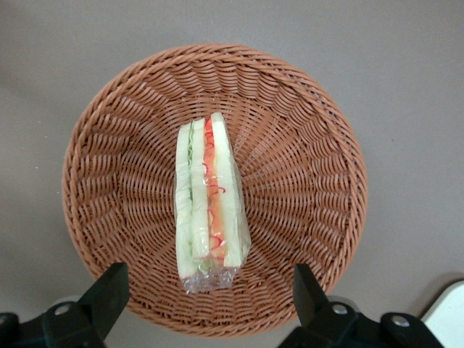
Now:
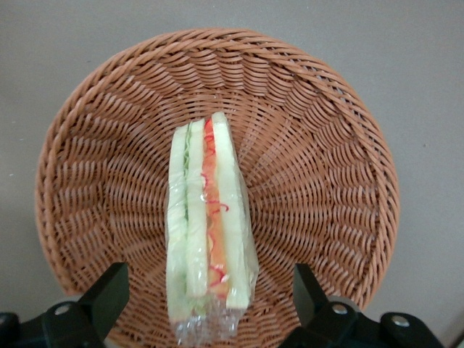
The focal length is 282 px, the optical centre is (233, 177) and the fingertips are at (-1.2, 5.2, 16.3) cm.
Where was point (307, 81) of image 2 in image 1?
[289, 87]
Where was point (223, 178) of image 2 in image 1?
[221, 167]
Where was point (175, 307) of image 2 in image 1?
[183, 266]
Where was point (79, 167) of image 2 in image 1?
[98, 160]
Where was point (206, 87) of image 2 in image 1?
[206, 91]
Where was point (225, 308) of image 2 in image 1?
[223, 266]
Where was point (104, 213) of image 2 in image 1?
[118, 200]
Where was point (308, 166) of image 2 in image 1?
[293, 158]
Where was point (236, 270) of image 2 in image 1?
[231, 237]
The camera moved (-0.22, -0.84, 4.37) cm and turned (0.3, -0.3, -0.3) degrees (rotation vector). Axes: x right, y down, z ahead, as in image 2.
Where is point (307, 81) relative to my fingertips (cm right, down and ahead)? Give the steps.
Same point in image 1: (289, 87)
Lens distortion: small
Without the rotation = (289, 87) rotated by (-0.3, 0.3, 0.3) degrees = (291, 89)
Disparity in x = 291 − 307 = -16 px
Pixels from centre = 291 − 233 = 58 px
Depth = (focal length × move right − pixels from centre × move ahead) / disparity = (282 × (-0.22) − 58 × 4.37) / (-16) = (-62.04 − 253.46) / (-16) = -315.5 / (-16) = 19.7 cm
Right of the camera = (x − centre x) × depth / focal length = (307 − 233) × 19.7 / 282 = 5.2 cm
Down from the camera = (y − centre y) × depth / focal length = (81 − 177) × 19.7 / 282 = -6.7 cm
Offset = (right, down, depth) − fingertips = (5.2, -6.7, 19.7) − (-1.2, 5.2, 16.3) = (6.4, -11.9, 3.4) cm
Is that point where the fingertips would close? no
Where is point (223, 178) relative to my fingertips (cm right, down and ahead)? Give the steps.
Same point in image 1: (221, 167)
Lens distortion: small, but there's too little parallax to triangulate reliably
Estimated depth ≈ 19.1 cm
Right of the camera = (x − centre x) × depth / focal length = (223 − 233) × 19.1 / 282 = -0.7 cm
Down from the camera = (y − centre y) × depth / focal length = (178 − 177) × 19.1 / 282 = 0.1 cm
Offset = (right, down, depth) − fingertips = (-0.7, 0.1, 19.1) − (-1.2, 5.2, 16.3) = (0.5, -5.1, 2.8) cm
Is that point where the fingertips would close? no
